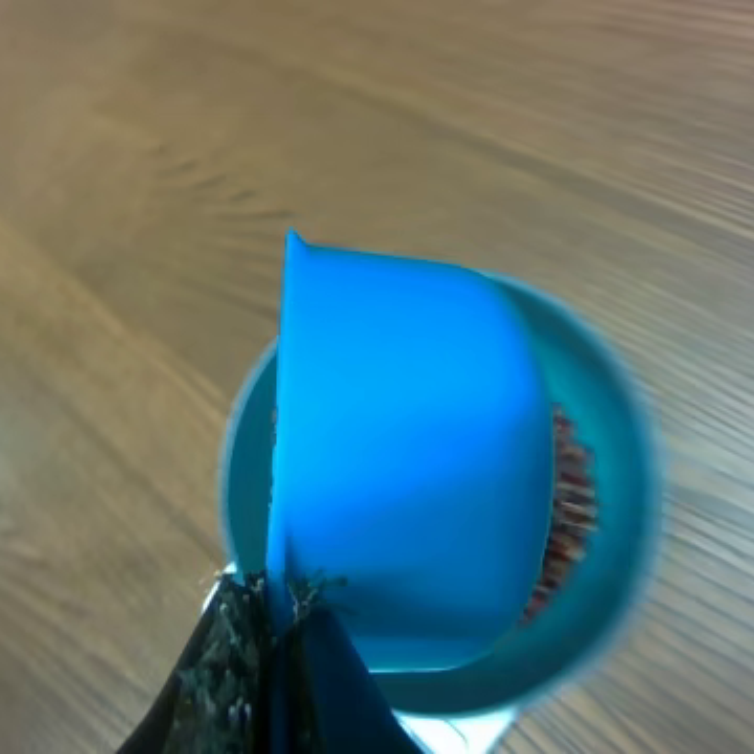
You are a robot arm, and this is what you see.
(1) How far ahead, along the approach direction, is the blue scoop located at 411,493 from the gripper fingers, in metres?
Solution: Approx. 0.013 m.
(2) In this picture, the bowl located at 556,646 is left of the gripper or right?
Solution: Hmm, right.
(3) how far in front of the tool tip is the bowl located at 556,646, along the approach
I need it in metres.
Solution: The bowl located at 556,646: 0.111 m.
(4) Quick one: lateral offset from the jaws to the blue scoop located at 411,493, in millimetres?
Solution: From here, 19 mm to the right.
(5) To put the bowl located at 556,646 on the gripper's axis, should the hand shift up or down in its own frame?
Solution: You'd move down.
